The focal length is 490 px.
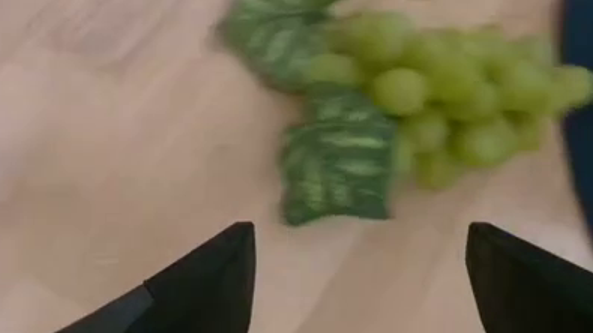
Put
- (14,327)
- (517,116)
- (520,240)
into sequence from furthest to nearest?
(517,116) > (14,327) > (520,240)

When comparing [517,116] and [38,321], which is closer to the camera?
[38,321]

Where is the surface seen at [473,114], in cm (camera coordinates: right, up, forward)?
(6.5, 1.9, 17.6)

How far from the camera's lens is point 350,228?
0.670 ft

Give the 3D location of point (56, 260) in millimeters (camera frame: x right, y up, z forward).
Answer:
(-78, -31, 161)

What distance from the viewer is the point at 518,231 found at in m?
0.243

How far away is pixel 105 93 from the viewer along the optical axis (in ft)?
0.548

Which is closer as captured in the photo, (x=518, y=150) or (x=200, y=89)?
(x=200, y=89)

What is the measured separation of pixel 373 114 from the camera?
161 millimetres

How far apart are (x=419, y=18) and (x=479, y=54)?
0.047 meters

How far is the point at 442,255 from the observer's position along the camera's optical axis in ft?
0.731

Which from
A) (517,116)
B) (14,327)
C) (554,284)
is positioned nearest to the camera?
(554,284)

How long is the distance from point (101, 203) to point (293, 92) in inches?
3.21

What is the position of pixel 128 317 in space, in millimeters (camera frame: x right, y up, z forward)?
(-22, -20, 66)

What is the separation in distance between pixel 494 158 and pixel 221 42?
11.3 cm

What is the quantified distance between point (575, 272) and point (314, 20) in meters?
0.138

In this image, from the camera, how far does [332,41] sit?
0.181 metres

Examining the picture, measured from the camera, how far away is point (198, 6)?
180mm

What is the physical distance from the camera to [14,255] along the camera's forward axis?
15.6 centimetres

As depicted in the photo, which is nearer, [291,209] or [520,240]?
[520,240]

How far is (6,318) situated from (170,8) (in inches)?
4.57

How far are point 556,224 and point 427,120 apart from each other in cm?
13.3

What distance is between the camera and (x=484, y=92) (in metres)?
0.174
